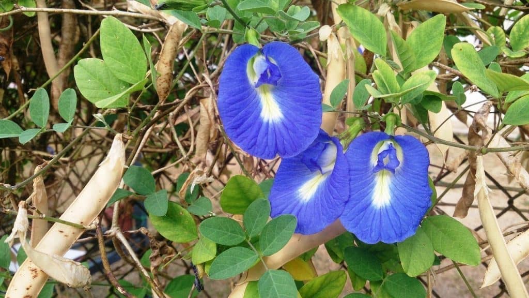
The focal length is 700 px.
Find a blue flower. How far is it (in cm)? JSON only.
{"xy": [269, 100], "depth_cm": 25.7}
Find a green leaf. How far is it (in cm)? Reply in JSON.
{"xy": [122, 51], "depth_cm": 26.9}
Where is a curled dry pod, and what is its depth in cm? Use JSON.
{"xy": [75, 215], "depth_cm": 26.8}
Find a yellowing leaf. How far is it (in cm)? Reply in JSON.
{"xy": [300, 269], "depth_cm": 29.7}
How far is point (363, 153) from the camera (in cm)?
25.5
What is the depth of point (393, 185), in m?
0.255
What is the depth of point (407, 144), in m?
0.251
